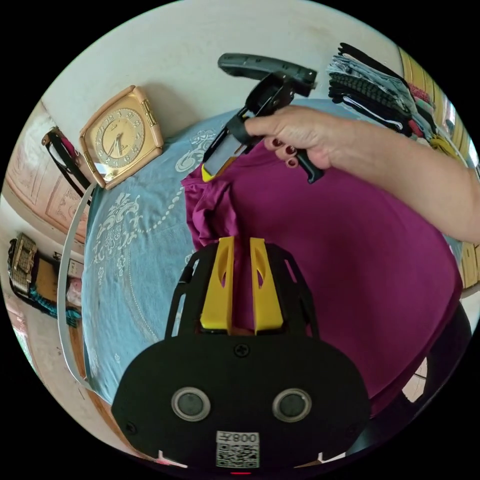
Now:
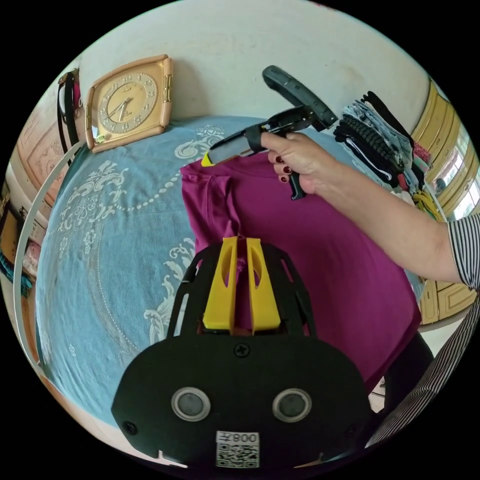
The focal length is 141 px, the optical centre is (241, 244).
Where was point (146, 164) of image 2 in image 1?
[153, 186]
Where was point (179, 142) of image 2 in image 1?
[178, 157]
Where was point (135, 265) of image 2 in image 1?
[159, 277]
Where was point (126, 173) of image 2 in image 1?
[139, 199]
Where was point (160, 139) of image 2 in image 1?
[161, 160]
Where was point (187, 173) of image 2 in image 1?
[188, 184]
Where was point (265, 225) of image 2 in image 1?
[269, 212]
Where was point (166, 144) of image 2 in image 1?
[167, 163]
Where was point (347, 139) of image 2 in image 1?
[344, 97]
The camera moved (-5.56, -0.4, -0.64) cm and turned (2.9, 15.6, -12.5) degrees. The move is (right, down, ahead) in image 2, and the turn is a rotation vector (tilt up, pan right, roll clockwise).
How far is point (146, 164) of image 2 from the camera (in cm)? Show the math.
In image 1: (153, 186)
Lens distortion: too large to triangulate
Depth ≈ 31.8 cm
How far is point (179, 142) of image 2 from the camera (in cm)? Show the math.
In image 1: (178, 157)
Lens distortion: too large to triangulate
Depth ≈ 37.8 cm
